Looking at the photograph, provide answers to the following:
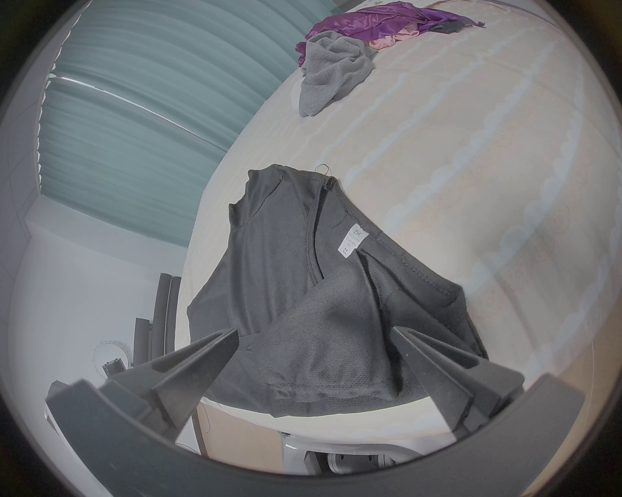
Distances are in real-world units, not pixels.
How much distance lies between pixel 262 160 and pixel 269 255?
1.004 feet

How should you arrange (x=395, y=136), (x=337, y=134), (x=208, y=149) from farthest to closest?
(x=208, y=149), (x=337, y=134), (x=395, y=136)

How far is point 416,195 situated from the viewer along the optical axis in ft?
0.419

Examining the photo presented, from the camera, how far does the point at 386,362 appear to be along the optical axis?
9.5cm

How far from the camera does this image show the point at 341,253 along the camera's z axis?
6.33 inches

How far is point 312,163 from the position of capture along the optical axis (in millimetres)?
244

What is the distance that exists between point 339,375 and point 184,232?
267.9 centimetres

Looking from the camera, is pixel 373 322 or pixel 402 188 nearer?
pixel 373 322

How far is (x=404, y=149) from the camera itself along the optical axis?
144 mm

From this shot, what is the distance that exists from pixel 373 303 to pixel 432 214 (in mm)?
85

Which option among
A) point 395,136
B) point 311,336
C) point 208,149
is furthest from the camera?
point 208,149

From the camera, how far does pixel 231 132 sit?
1.188 metres

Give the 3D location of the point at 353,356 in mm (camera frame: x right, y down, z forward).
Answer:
(31, 77, 106)

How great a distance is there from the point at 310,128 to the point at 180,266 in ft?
8.960

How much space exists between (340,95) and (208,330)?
56.6 centimetres

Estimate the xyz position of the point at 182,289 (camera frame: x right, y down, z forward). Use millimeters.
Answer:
(-623, 201, 692)

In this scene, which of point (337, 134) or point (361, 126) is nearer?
point (361, 126)

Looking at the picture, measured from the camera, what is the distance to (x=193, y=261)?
641 millimetres

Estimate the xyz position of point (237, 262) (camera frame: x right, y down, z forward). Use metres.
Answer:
(-0.134, 0.026, 0.297)

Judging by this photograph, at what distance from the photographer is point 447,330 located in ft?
0.262

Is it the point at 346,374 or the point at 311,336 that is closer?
the point at 346,374

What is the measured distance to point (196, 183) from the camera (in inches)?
59.36

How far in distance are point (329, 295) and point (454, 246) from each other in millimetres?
104
